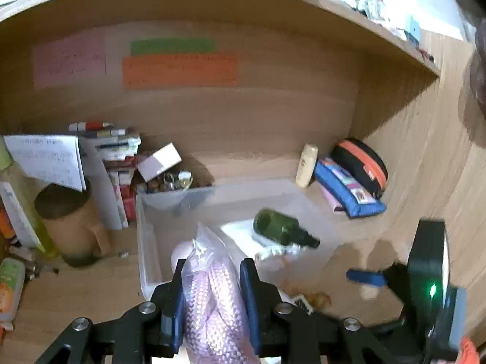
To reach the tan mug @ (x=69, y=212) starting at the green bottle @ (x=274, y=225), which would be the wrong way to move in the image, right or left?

Right

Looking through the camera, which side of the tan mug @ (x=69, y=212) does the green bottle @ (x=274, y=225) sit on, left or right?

Right

